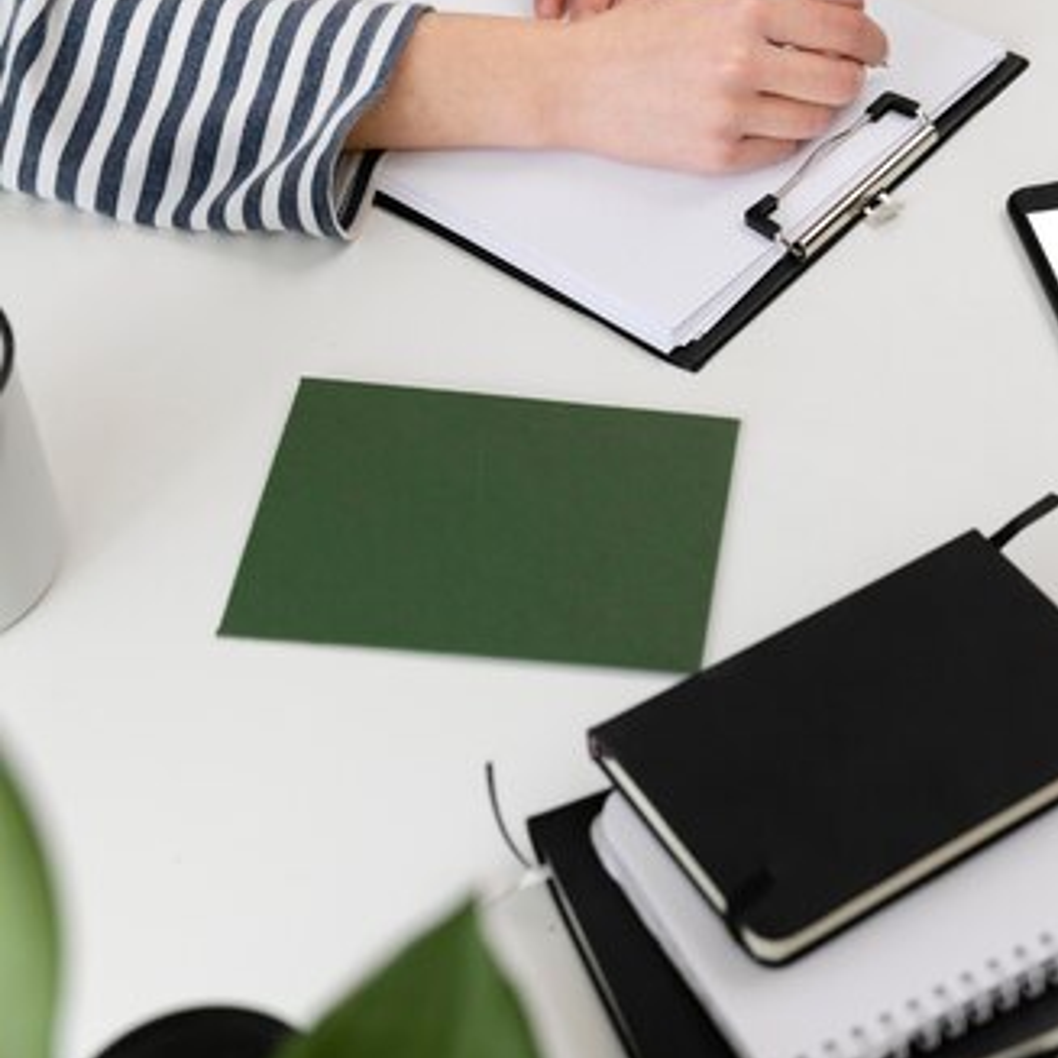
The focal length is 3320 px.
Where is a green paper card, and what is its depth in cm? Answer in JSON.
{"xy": [486, 529], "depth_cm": 117.2}
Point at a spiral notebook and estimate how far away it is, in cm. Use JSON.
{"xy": [930, 933], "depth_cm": 100.2}
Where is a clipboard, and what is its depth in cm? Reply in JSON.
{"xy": [606, 205], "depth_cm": 128.0}
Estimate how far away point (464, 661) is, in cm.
113.2
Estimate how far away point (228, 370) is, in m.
1.24
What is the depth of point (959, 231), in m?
1.28
